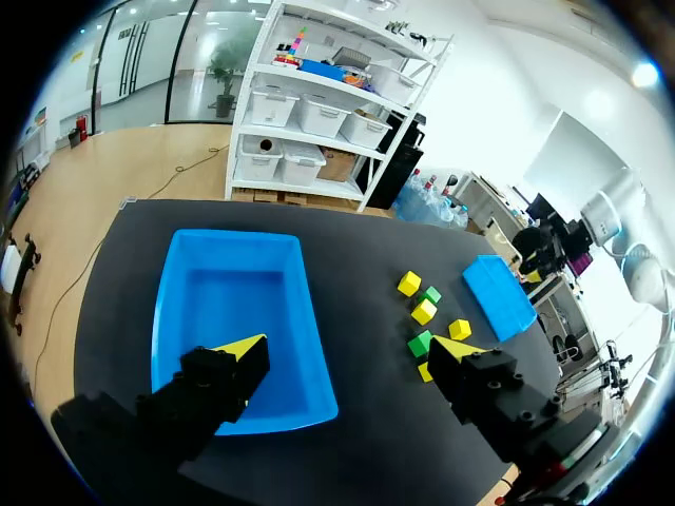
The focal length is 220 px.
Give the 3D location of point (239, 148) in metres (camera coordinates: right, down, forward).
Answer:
(-0.697, -0.709, 1.188)

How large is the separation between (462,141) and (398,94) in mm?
1504

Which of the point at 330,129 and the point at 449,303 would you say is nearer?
the point at 449,303

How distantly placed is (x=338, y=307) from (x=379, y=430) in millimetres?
192

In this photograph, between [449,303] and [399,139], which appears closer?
[449,303]

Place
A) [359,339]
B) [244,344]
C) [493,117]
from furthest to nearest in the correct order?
1. [493,117]
2. [359,339]
3. [244,344]

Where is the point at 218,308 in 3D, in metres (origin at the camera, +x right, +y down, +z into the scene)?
(-0.169, 0.066, 0.251)

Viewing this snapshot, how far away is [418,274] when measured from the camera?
0.464m

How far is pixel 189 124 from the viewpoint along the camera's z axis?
6.424ft

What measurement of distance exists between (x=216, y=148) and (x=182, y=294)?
226.9cm

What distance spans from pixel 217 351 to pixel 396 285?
0.367m

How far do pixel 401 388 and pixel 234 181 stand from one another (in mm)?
1529

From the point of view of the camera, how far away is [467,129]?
2071 mm

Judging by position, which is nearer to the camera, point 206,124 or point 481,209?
point 206,124

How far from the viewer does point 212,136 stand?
6.324 feet

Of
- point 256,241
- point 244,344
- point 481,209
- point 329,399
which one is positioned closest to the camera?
point 244,344

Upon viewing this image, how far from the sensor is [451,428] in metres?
0.246

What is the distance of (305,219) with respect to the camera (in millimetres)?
433

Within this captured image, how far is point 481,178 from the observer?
2431 millimetres

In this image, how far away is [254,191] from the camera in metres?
1.519

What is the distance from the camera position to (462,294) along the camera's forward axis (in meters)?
0.486

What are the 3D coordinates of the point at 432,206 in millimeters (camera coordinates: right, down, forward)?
(759, -461, 1845)

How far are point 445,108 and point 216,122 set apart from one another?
2825mm
